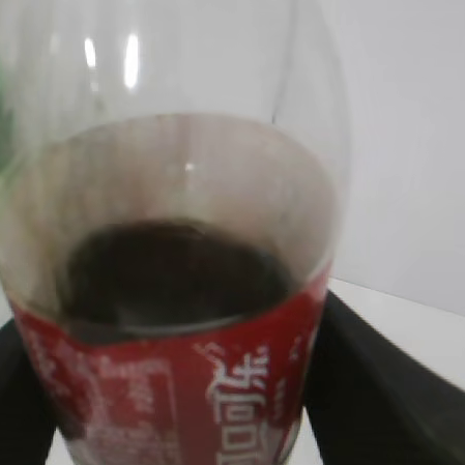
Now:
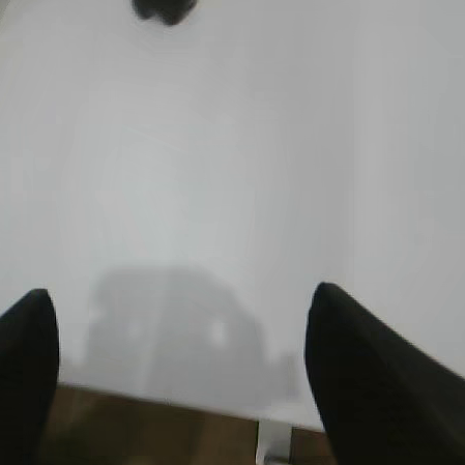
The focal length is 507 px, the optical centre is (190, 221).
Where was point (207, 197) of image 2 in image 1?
out of view
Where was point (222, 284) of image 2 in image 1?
out of view
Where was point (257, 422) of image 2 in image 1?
out of view
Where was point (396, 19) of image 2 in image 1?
out of view
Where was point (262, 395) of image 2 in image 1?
out of view
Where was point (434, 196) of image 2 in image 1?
out of view
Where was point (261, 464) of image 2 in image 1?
out of view
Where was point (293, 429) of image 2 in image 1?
out of view
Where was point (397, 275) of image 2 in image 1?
out of view
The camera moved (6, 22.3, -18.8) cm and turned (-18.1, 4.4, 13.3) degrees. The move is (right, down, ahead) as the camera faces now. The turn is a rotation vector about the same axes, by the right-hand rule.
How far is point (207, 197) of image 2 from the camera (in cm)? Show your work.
Same point in image 1: out of view, so can't triangulate
Estimated depth ≈ 41.2 cm
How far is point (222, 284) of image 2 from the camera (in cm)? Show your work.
Same point in image 1: out of view, so can't triangulate
Estimated depth ≈ 37.3 cm
